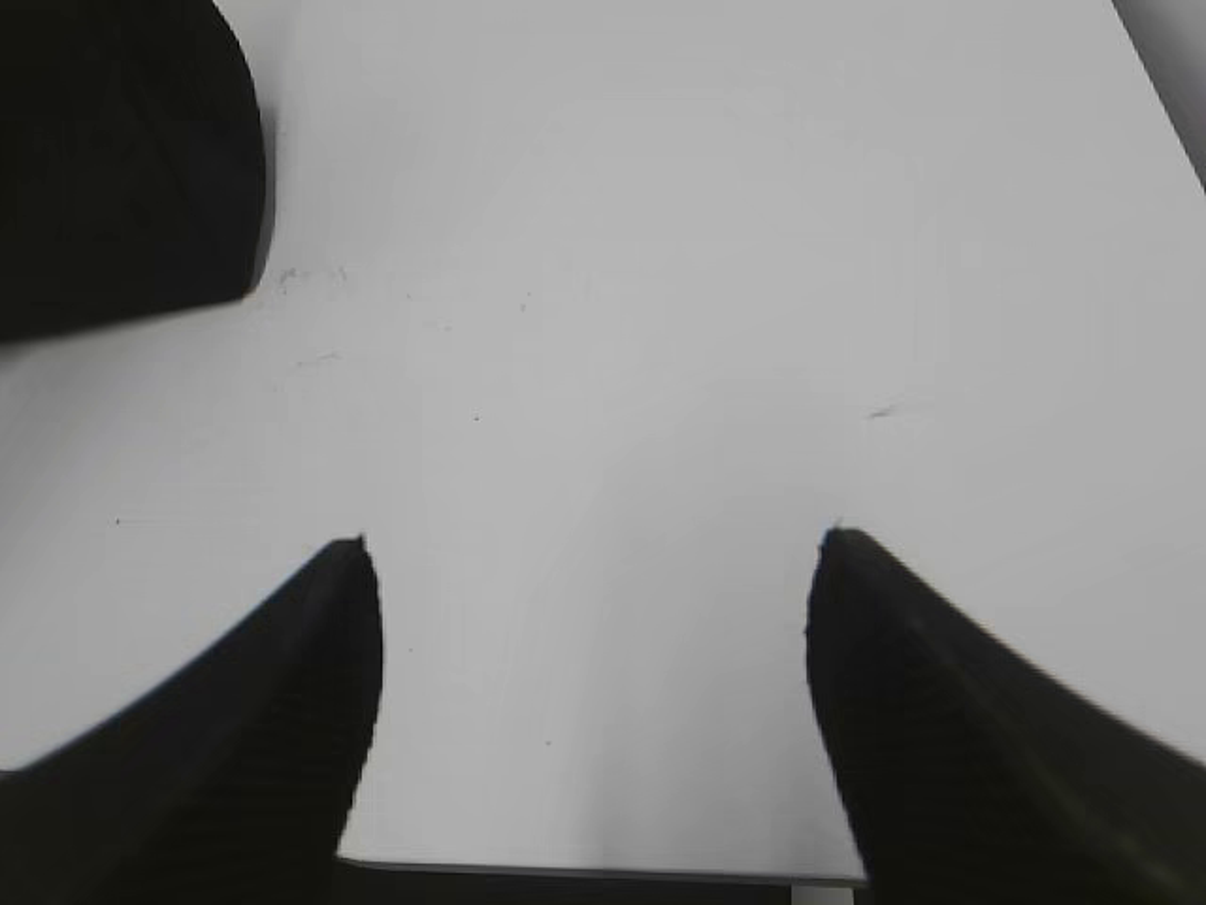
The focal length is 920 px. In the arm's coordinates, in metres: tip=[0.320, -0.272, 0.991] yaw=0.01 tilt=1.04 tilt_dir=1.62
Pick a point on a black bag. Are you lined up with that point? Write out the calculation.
Black bag: pixel (114, 159)
Where the gripper would land, going straight down: (634, 890)
Offset right in the image ≈ -0.204 m
Offset up in the image ≈ 0.268 m
Image right, in the arm's axes = (cos(yaw), sin(yaw)) = (cos(0.01), sin(0.01)) = (1.000, 0.010)
Image up, in the arm's axes = (-sin(yaw), cos(yaw)) = (-0.010, 1.000)
Move = offset right × image right + offset up × image up = -0.204 × (1.000, 0.010) + 0.268 × (-0.010, 1.000) = (-0.207, 0.266) m
New position = tip + move = (0.320, -0.272) + (-0.207, 0.266) = (0.113, -0.006) m
Length of the move = √((-0.207)² + 0.266²) = 0.337 m
Lined up (within 0.02 m)? 0.337 ≥ 0.02, so no
